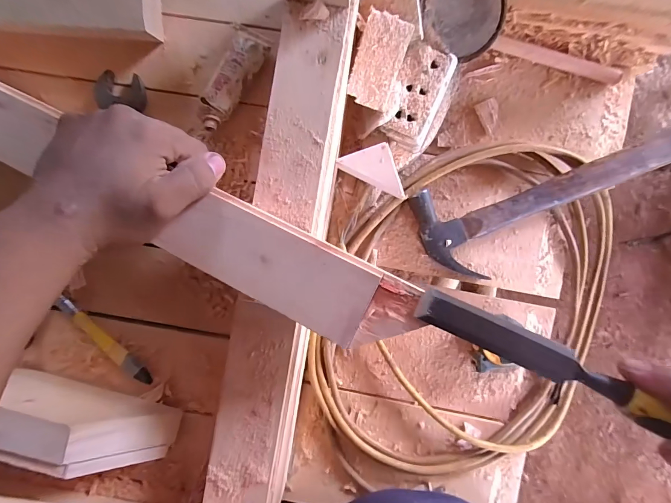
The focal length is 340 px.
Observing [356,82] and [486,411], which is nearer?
[356,82]

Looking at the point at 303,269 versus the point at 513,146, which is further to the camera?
the point at 513,146

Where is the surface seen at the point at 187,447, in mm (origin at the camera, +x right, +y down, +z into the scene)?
(-145, 193, 332)

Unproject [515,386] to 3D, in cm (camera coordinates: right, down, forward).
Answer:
(22.8, 17.1, 42.7)

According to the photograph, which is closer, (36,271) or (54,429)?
(36,271)

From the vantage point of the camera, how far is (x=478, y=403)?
16.76 inches

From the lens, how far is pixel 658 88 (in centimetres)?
126.2

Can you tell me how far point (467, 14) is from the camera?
381mm

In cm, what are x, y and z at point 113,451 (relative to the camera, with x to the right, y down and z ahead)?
(-19.7, 17.7, 29.9)

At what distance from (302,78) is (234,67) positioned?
7.3 centimetres

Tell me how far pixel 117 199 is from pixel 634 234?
5.235ft

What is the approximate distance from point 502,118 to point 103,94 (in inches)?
17.82

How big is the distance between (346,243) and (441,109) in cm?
19.5

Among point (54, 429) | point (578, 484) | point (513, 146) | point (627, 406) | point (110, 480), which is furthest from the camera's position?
point (578, 484)

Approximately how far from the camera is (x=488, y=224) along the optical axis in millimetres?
400

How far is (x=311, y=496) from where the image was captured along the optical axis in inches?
16.89

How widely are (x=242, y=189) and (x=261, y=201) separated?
0.181 feet

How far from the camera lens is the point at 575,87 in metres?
0.425

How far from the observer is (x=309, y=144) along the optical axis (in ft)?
0.961

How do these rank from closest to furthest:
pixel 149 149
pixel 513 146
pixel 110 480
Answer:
pixel 149 149
pixel 110 480
pixel 513 146

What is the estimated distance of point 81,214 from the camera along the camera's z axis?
0.216 metres

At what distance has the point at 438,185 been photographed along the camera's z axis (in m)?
0.430

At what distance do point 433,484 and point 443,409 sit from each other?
9.2cm
